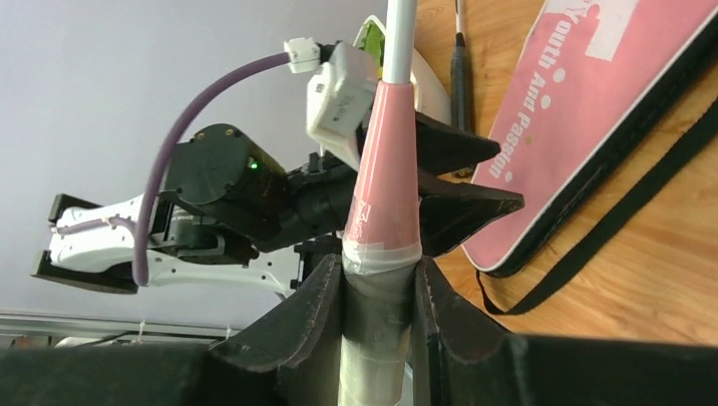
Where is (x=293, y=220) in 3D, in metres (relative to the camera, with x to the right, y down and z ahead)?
(-0.048, 0.013, 0.323)

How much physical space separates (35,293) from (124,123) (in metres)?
0.335

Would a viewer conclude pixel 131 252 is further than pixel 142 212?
Yes

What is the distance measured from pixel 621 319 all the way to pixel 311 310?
302 mm

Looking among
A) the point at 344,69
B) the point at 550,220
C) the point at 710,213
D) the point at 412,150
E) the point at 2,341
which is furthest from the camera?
the point at 2,341

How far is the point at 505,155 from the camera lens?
16.41 inches

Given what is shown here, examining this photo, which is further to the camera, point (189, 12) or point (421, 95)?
point (189, 12)

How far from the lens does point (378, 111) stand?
0.390ft

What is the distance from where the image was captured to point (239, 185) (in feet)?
0.856

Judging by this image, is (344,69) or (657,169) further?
(657,169)

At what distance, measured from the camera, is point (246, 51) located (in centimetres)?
79.3

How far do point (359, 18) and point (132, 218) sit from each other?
62.1cm

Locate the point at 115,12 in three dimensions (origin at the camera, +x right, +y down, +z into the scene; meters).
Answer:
(-0.397, -0.311, 0.718)

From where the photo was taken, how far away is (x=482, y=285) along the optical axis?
453 mm

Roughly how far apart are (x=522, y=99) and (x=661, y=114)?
0.413ft

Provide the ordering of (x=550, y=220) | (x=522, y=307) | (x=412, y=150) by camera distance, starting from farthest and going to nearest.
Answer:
(x=522, y=307) → (x=550, y=220) → (x=412, y=150)

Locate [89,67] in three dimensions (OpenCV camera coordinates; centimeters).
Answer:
(-44.2, -22.2, 72.2)

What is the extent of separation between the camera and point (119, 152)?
2.500 ft

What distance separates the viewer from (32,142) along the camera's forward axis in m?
0.719

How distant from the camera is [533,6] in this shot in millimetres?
461

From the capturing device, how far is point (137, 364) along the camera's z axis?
0.033 meters

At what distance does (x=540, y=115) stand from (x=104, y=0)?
707 millimetres

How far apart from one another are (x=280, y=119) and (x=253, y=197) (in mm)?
590
